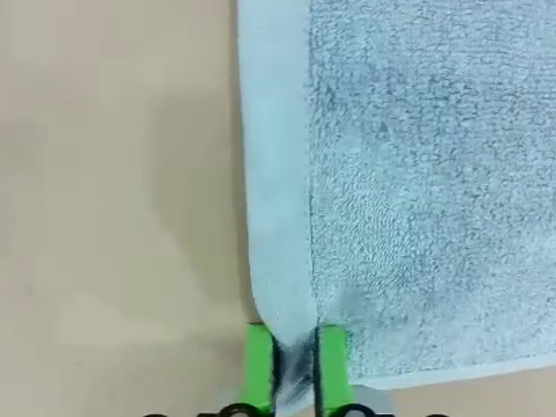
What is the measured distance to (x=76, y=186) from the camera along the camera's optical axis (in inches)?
5.26

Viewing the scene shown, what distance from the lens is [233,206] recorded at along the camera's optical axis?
5.41 inches

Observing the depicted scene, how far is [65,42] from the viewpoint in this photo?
120mm

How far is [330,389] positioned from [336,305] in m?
0.038

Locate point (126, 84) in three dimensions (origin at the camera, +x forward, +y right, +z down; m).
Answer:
(0.125, -0.041, -0.033)

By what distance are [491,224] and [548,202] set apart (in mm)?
21

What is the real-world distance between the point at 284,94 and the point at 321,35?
1.8 centimetres

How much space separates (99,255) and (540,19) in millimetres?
148

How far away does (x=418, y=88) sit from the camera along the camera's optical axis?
127 millimetres

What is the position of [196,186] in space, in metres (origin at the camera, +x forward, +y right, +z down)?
(0.135, -0.023, -0.006)

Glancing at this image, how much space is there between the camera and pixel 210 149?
13.2 cm

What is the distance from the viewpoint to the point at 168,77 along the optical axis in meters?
0.125

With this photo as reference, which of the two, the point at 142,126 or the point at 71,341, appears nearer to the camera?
the point at 142,126

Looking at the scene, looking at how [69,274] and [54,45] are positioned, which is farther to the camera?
[69,274]

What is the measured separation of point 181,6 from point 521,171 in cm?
10.8

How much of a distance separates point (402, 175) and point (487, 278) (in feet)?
0.153

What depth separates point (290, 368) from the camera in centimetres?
15.2

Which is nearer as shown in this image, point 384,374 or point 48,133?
point 48,133

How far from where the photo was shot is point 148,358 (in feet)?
0.504

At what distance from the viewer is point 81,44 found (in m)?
0.121

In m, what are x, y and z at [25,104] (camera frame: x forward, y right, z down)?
(0.125, -0.072, -0.030)
